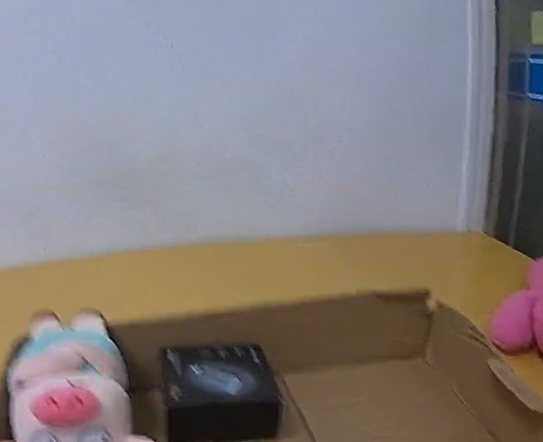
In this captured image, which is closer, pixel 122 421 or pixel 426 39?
pixel 122 421

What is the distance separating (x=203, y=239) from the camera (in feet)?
3.276

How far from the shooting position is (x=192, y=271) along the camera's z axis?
0.839 m

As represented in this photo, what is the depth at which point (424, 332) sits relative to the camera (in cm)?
54.7

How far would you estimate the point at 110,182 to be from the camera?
0.918m

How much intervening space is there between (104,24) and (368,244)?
0.657m

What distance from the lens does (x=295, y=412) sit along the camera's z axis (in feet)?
1.461

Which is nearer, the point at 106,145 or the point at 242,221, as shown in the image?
the point at 106,145

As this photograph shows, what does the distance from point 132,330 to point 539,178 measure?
0.980 m

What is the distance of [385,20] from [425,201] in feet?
1.350

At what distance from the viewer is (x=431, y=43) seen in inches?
40.01

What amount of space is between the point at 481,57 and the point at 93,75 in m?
0.812

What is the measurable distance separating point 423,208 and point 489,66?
37.7 cm

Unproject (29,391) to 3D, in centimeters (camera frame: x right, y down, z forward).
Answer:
(-16.9, 11.1, 30.5)

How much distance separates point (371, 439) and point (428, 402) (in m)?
0.091

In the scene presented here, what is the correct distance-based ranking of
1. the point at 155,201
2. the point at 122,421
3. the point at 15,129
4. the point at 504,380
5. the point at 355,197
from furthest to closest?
1. the point at 355,197
2. the point at 155,201
3. the point at 15,129
4. the point at 504,380
5. the point at 122,421

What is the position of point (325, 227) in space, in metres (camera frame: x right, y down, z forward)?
(0.113, 0.011, 1.064)

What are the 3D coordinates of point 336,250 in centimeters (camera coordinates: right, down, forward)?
(12.4, 5.4, 96.1)

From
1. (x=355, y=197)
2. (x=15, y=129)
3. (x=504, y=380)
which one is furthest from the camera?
(x=355, y=197)

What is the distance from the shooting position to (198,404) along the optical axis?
0.383 metres

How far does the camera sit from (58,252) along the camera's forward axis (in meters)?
0.921

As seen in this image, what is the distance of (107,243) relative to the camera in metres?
0.945

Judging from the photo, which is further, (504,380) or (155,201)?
(155,201)
